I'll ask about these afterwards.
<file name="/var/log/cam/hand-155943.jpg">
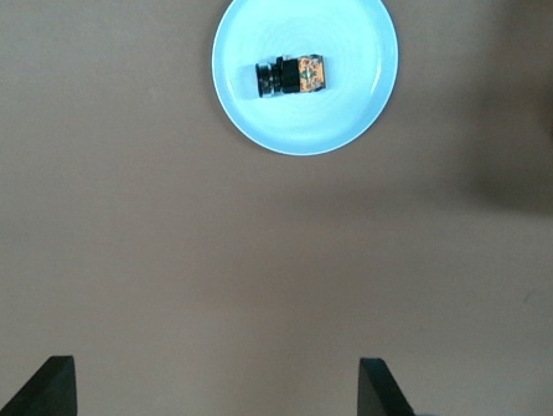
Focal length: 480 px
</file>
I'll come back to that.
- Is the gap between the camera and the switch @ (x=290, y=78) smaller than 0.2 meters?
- No
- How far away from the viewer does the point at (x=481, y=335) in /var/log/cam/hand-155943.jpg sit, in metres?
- About 0.610 meters
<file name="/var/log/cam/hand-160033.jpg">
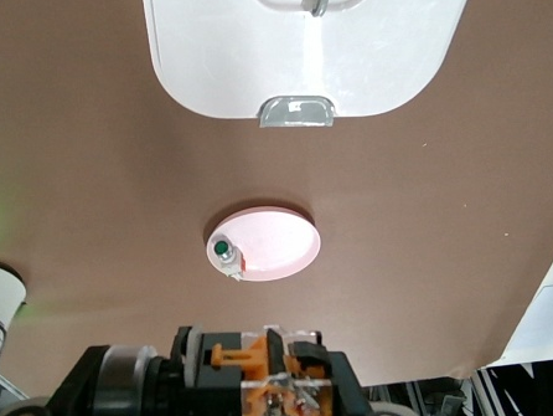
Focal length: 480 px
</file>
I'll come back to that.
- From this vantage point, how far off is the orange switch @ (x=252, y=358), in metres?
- About 0.134 meters
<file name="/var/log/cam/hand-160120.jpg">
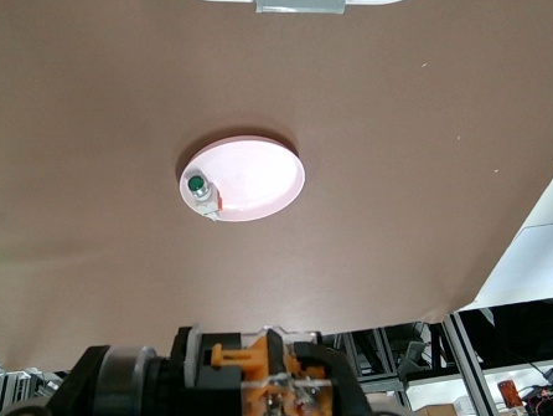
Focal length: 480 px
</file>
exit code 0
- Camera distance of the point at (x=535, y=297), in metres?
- About 1.318 meters
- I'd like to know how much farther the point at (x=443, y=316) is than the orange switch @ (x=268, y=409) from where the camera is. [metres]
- About 1.178 meters
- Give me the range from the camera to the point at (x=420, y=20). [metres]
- About 0.553 meters
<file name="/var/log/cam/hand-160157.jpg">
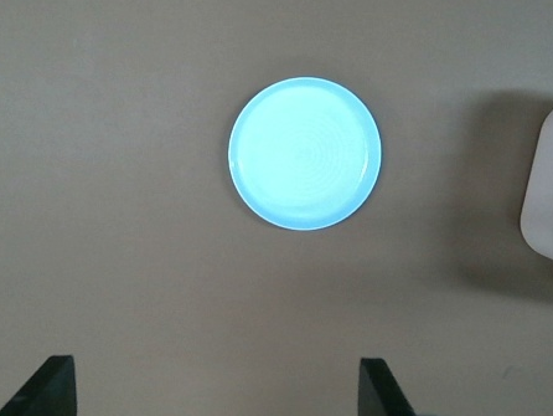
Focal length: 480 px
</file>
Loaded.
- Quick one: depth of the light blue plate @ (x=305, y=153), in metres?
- About 0.603 meters
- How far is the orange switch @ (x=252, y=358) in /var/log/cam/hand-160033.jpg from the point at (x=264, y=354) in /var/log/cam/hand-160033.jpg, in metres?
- About 0.004 meters
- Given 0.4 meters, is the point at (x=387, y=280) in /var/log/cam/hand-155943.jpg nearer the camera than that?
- No
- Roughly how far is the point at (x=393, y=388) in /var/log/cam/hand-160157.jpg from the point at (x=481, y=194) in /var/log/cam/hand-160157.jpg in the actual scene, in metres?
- About 0.545 meters
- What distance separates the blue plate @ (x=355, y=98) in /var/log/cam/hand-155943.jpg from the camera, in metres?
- About 0.508 meters
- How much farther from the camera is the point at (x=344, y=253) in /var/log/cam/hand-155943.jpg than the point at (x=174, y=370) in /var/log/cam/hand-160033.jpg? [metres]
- 0.437 meters
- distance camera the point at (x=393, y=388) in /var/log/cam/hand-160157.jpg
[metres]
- About 0.133 meters
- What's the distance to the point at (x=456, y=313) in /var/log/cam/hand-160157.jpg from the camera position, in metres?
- About 0.639 meters
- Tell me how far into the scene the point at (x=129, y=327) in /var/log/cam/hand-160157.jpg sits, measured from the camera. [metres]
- About 0.622 meters
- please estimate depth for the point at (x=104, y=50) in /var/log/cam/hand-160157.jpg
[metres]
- About 0.584 meters
